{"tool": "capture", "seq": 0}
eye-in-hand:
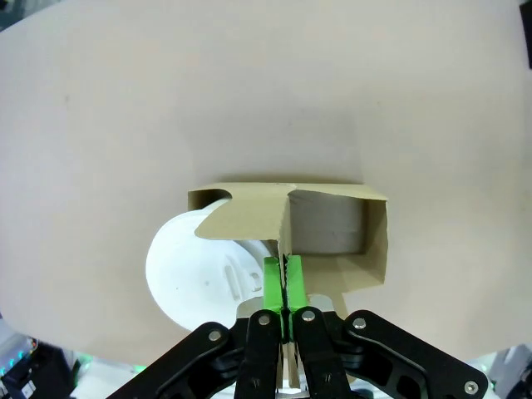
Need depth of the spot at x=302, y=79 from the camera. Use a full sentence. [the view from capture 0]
The spot at x=302, y=79 is at a depth of 12.8 inches.

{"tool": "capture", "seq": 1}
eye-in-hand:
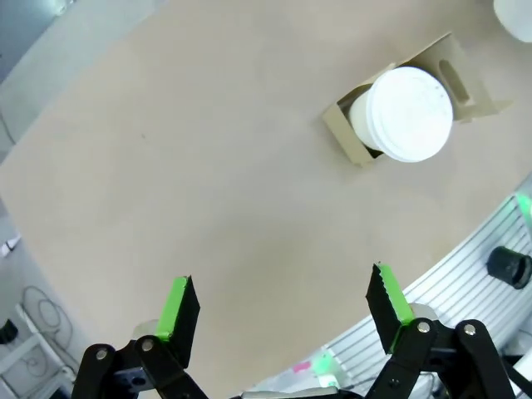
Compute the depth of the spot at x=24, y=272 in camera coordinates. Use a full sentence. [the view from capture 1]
From the lens, the spot at x=24, y=272 is about 53.9 inches away.

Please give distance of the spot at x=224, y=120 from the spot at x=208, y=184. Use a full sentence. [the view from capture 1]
The vector from the spot at x=224, y=120 to the spot at x=208, y=184 has a length of 3.8 inches.

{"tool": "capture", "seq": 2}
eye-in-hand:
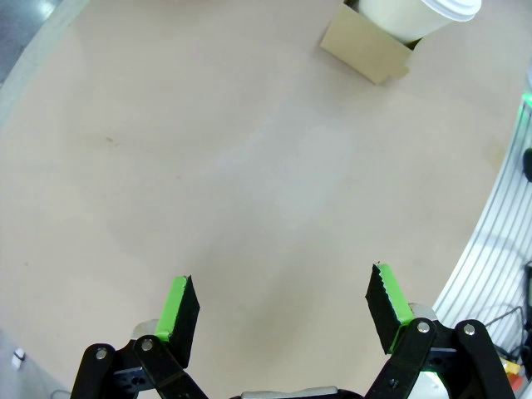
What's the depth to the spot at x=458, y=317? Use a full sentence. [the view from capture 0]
Along the camera's viewing axis, the spot at x=458, y=317 is 14.5 inches out.

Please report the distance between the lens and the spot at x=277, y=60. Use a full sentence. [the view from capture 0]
In camera coordinates, the spot at x=277, y=60 has a depth of 12.7 inches.

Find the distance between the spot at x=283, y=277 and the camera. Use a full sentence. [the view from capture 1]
The spot at x=283, y=277 appears at a camera distance of 17.4 inches.

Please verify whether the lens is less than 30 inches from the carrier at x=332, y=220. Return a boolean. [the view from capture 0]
true

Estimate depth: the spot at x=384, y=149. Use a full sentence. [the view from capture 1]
The range from the camera to the spot at x=384, y=149 is 10.4 inches.

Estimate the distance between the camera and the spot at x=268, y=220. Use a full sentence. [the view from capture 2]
The camera is separated from the spot at x=268, y=220 by 12.4 inches.

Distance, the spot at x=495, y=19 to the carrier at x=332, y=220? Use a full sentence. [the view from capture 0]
The real-world distance between the spot at x=495, y=19 and the carrier at x=332, y=220 is approximately 15.2 inches.

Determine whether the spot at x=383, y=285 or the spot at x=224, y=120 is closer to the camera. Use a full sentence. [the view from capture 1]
Comparing the spot at x=383, y=285 and the spot at x=224, y=120, the smaller distance from the camera belongs to the spot at x=383, y=285.

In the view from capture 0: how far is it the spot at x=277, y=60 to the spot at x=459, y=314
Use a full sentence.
The distance separating the spot at x=277, y=60 and the spot at x=459, y=314 is roughly 17.2 inches.

